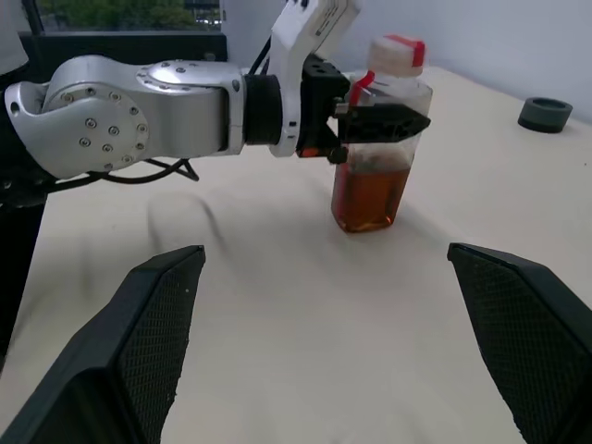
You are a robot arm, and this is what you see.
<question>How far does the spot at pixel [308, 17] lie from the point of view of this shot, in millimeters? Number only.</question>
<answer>223</answer>
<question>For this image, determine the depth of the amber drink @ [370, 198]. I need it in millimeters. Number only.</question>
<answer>315</answer>
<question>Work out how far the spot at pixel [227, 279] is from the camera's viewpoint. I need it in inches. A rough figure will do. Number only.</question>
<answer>11</answer>
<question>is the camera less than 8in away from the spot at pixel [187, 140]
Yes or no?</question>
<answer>no</answer>
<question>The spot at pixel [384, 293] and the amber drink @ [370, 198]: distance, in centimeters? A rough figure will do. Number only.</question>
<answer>8</answer>
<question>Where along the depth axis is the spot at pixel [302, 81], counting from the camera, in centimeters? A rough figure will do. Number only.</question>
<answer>25</answer>
